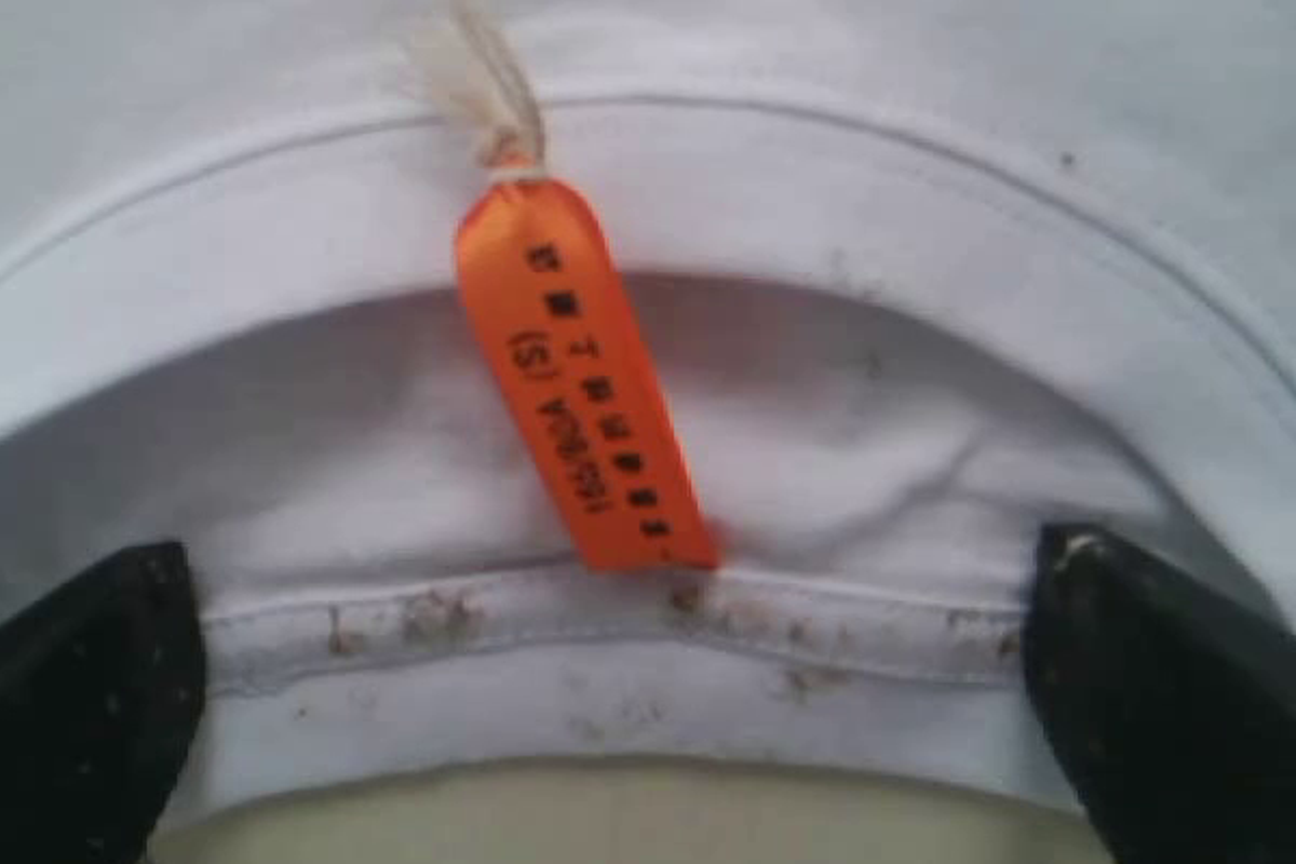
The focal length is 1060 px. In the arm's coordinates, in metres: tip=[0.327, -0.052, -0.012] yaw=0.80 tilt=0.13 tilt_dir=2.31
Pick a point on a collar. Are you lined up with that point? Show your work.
Collar: pixel (627, 659)
Spot straight below the gripper: (614, 595)
Offset right in the image: about 0.001 m
Offset up in the image: about -0.009 m
Image right, in the arm's axes = (cos(yaw), sin(yaw)) = (cos(0.80), sin(0.80)) = (0.697, 0.717)
Image up, in the arm's axes = (-sin(yaw), cos(yaw)) = (-0.717, 0.697)
Move = offset right * image right + offset up * image up = 0.001 * (0.697, 0.717) + (-0.009) * (-0.717, 0.697) = (0.007, -0.006) m
Target = tip + move = (0.327, -0.052) + (0.007, -0.006) = (0.334, -0.058) m
Distance to move = sqrt(0.007^2 + (-0.006)^2) = 0.009 m
Lined up (within 0.02 m)? 0.009 < 0.02, so yes
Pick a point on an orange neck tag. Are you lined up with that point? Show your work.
Orange neck tag: pixel (579, 379)
Spot straight below the gripper: (614, 595)
Offset right in the image: about -0.005 m
Offset up in the image: about 0.030 m
Image right, in the arm's axes = (cos(yaw), sin(yaw)) = (cos(0.80), sin(0.80)) = (0.697, 0.717)
Image up, in the arm's axes = (-sin(yaw), cos(yaw)) = (-0.717, 0.697)
Move = offset right * image right + offset up * image up = -0.005 * (0.697, 0.717) + 0.030 * (-0.717, 0.697) = (-0.025, 0.017) m
Target = tip + move = (0.327, -0.052) + (-0.025, 0.017) = (0.302, -0.035) m
Distance to move = sqrt((-0.025)^2 + 0.017^2) = 0.030 m
Lined up (within 0.02 m)? 0.030 >= 0.02, so no
